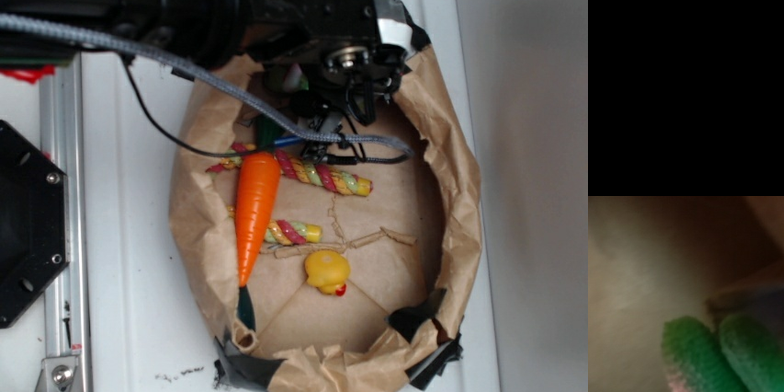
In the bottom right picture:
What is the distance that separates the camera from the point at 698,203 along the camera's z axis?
81 millimetres

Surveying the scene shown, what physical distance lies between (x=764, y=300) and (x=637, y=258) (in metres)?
0.036

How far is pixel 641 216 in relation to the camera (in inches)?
3.19

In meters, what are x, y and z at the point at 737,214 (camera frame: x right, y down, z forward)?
(0.014, -0.023, 0.080)

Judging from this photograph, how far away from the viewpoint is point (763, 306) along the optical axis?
76 mm

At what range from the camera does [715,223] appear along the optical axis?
0.263 ft

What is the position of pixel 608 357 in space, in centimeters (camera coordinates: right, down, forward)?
(-2.1, 1.7, 7.6)

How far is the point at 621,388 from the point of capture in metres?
0.075

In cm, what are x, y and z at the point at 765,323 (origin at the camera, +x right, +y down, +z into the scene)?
(2.2, 0.8, 7.5)

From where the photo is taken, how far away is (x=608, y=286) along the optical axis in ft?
0.259

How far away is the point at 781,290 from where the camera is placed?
7.6cm

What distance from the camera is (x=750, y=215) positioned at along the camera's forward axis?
0.080 meters

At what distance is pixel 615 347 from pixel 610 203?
3.9cm

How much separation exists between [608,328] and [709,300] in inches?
1.10

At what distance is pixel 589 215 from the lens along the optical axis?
0.082m

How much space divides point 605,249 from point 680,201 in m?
0.024
